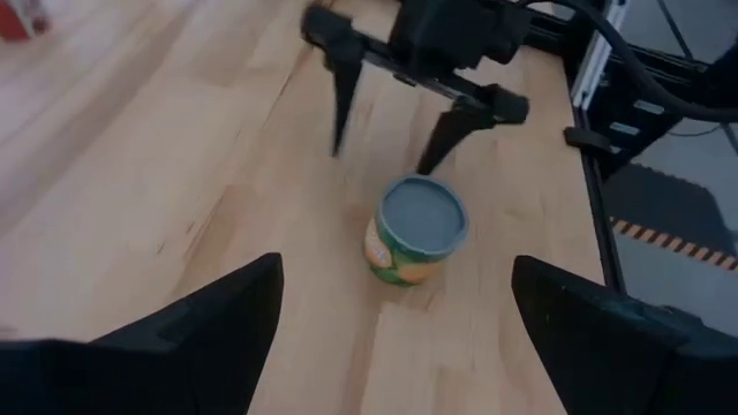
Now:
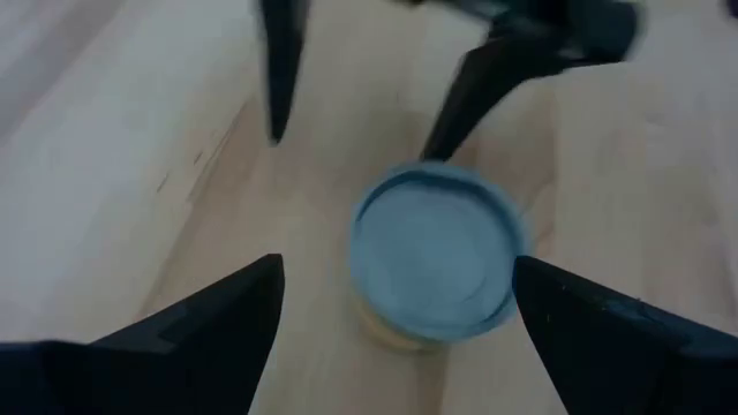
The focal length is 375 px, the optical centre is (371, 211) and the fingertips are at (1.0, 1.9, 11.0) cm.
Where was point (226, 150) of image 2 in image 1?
[212, 223]
